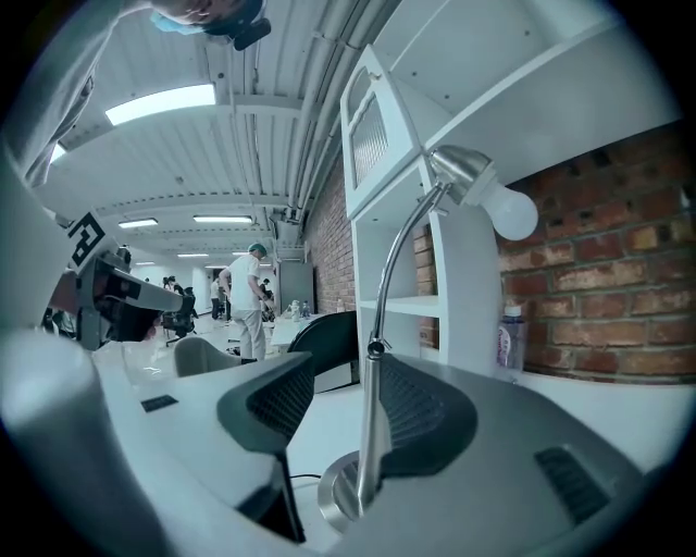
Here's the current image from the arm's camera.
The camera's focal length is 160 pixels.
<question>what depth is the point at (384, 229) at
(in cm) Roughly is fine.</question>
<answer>50 centimeters</answer>
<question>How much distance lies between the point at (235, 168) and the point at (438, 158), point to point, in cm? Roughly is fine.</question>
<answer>298 centimeters</answer>
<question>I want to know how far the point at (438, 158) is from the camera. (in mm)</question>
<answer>135 millimeters</answer>
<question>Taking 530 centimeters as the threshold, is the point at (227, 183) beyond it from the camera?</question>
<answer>no</answer>
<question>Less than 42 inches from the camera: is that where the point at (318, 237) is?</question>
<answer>no</answer>
